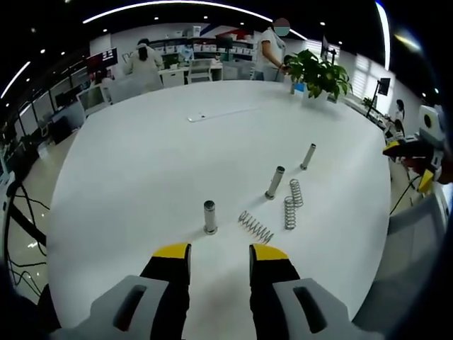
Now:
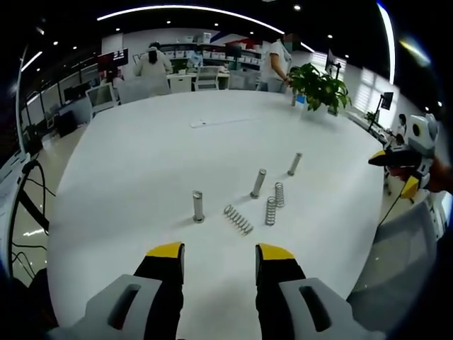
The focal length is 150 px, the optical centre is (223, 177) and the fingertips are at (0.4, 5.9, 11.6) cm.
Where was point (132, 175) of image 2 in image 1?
[129, 181]
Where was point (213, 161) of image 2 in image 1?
[218, 159]
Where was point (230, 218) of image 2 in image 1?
[246, 226]
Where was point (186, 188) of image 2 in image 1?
[192, 194]
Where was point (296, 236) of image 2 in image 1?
[318, 239]
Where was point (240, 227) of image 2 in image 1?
[259, 235]
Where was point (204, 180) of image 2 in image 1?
[211, 183]
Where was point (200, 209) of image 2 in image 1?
[212, 220]
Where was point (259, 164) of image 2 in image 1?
[269, 159]
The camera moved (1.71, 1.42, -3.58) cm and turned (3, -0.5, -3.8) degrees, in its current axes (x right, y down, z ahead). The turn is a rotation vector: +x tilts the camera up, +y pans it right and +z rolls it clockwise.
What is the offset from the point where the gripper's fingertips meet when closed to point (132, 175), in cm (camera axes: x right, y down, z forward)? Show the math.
In image 1: (129, 181)
Lens distortion: too large to triangulate
Depth ~ 27.4 cm
Right of the camera ~ -19.0 cm
Down from the camera ~ -0.4 cm
Offset = (right, down, depth) - fingertips = (-19.0, -0.4, 27.4) - (0.4, 5.9, 11.6) = (-19.4, -6.3, 15.8) cm
Between the fingers? no
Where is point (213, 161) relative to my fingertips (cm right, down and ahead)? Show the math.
In image 1: (218, 159)
Lens distortion: small
With the camera's turn undone = (218, 159) rotated by (-3, 0.5, 3.8) degrees = (220, 167)
Parallax in x = 220 - 213 = 7 px, too small to triangulate
Depth ~ 32.7 cm
Right of the camera = (x - centre x) * depth / focal length = (213 - 223) * 32.7 / 150 = -2.2 cm
Down from the camera = (y - centre y) * depth / focal length = (161 - 177) * 32.7 / 150 = -3.5 cm
Offset = (right, down, depth) - fingertips = (-2.2, -3.5, 32.7) - (0.4, 5.9, 11.6) = (-2.6, -9.4, 21.1) cm
Between the fingers? no
